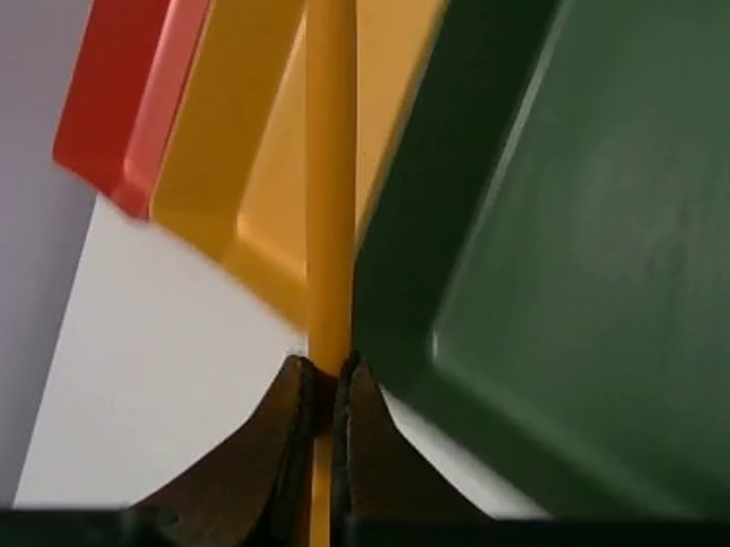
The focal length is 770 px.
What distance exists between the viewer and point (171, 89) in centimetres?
57.4

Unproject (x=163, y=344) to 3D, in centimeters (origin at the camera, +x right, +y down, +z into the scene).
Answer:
(-13.7, 4.8, 52.4)

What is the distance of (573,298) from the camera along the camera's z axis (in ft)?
0.96

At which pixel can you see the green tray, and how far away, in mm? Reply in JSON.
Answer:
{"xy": [660, 222], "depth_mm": 271}

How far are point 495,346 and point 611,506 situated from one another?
0.275 ft

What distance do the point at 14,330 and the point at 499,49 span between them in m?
0.54

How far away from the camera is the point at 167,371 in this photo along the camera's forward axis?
0.52 m

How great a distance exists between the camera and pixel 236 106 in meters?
0.45

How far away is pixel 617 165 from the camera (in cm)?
28.8

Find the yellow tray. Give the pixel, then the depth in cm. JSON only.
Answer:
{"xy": [277, 144], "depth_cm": 45.7}

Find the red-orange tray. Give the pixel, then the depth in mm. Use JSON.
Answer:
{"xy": [126, 34], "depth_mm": 582}

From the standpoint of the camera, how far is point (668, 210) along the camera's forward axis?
0.27 m

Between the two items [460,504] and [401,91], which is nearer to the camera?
[460,504]

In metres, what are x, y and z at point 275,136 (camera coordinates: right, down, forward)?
(-0.053, -0.081, 0.459)

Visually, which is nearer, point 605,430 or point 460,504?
point 460,504

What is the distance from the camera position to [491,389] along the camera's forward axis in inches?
12.37

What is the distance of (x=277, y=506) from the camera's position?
0.08m

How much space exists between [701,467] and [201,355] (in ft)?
1.05

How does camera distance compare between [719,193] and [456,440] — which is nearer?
[719,193]

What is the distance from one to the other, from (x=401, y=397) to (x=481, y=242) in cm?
7.4
